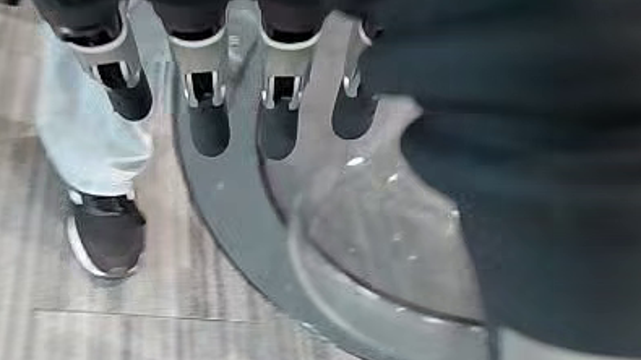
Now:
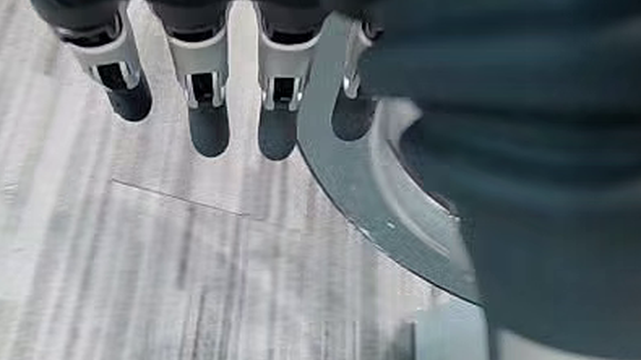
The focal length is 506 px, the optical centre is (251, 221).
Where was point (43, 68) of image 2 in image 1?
out of view
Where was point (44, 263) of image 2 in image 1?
out of view
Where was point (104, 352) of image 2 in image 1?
out of view
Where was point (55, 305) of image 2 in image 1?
out of view
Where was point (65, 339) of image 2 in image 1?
out of view
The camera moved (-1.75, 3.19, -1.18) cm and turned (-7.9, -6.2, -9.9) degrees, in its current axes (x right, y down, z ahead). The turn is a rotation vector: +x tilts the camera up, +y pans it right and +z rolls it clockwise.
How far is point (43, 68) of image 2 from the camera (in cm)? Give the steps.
Match in image 1: out of view, so can't triangulate
Estimated depth ≈ 64.6 cm
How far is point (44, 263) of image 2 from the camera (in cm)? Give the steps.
Match in image 1: out of view, so can't triangulate
Estimated depth ≈ 55.5 cm
